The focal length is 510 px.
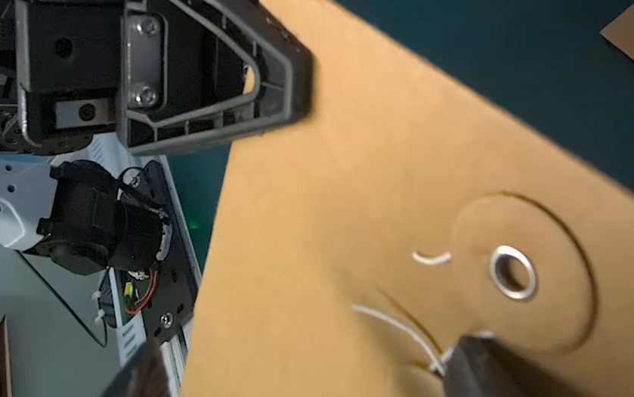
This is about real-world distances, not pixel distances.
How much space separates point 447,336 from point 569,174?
0.04 metres

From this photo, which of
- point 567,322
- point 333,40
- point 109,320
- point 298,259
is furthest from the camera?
point 109,320

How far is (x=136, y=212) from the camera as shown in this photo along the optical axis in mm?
553

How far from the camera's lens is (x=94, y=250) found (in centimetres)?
50.8

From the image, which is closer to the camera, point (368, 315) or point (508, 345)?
point (508, 345)

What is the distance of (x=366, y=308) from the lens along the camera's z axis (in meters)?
0.12

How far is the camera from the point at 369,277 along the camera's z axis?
0.397 ft

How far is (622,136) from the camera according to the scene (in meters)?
0.35

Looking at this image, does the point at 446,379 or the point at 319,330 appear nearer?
the point at 446,379

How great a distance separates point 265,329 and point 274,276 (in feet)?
0.05

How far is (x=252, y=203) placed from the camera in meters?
0.16

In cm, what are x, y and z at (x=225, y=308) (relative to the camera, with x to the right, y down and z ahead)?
(-3.0, 3.1, 17.3)

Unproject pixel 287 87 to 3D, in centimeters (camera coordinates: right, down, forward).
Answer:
(-0.8, -2.7, 12.8)

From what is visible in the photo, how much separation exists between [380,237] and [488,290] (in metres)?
0.03

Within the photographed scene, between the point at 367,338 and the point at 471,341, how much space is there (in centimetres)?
3.0

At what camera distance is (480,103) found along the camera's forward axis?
0.301ft

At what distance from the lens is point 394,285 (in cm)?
11.5
